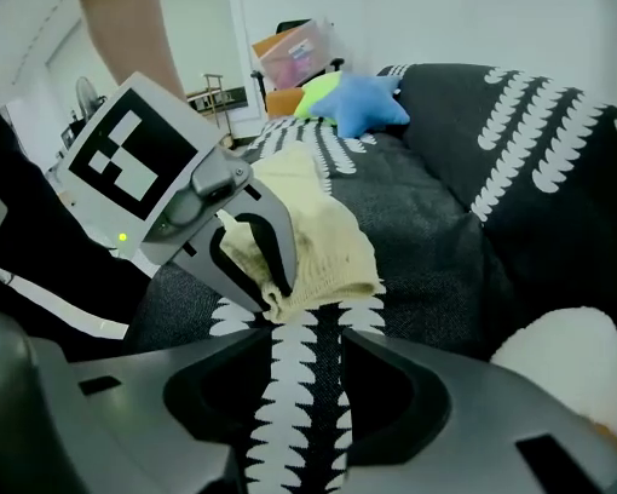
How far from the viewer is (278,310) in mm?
172

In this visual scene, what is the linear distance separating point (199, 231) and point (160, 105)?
8.6cm

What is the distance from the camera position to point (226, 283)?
144 mm

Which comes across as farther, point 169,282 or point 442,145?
point 442,145

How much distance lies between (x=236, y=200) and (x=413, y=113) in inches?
24.17

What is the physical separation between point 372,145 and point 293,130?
329 mm

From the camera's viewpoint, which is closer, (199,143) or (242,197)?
(199,143)

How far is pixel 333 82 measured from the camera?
60.7cm

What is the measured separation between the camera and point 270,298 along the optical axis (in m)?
0.17

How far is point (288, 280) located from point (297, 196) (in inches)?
6.19

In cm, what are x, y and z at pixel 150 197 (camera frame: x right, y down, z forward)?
(-8.3, -2.5, 7.6)

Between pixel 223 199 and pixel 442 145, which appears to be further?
pixel 442 145

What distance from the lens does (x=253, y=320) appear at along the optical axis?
17.3cm

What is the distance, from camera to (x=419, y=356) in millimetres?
60

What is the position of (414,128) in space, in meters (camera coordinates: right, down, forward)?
(0.319, -0.349, 0.446)

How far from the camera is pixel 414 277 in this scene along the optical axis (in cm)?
19.1

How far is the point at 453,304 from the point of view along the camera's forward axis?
162mm
